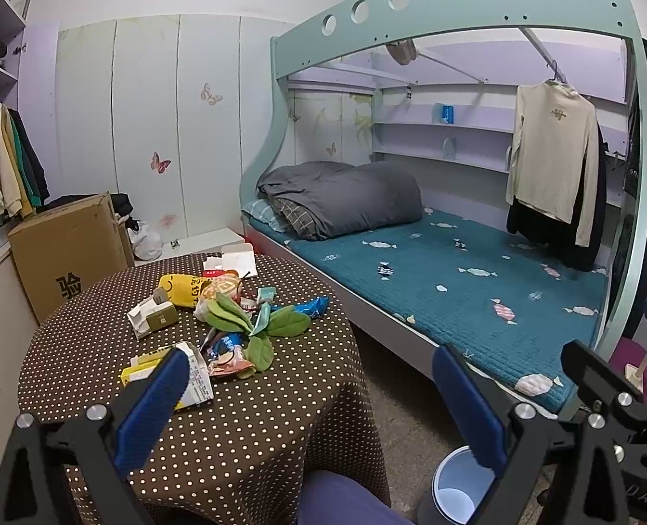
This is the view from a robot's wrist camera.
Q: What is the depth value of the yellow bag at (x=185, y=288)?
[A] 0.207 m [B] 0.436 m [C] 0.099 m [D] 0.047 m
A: B
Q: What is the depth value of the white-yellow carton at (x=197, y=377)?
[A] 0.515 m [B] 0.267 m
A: B
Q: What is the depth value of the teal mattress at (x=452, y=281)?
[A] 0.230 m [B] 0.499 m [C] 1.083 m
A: C
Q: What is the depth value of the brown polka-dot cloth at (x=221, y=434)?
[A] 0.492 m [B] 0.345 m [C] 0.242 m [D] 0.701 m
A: C
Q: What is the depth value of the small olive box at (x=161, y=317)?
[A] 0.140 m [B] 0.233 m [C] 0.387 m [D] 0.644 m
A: C
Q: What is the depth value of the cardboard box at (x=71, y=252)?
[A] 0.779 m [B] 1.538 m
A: A
